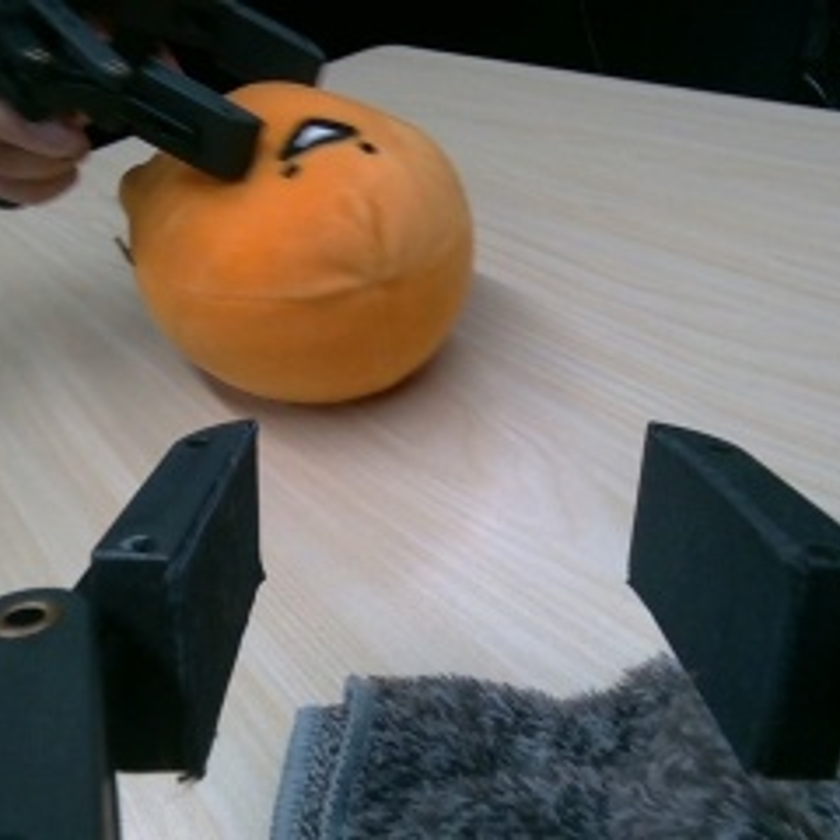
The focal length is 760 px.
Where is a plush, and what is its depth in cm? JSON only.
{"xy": [299, 260], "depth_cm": 24.3}
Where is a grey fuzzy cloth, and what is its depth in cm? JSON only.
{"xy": [449, 757], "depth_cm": 15.4}
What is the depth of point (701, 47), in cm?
151.7
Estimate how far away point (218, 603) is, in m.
0.081
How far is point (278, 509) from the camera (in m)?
0.261
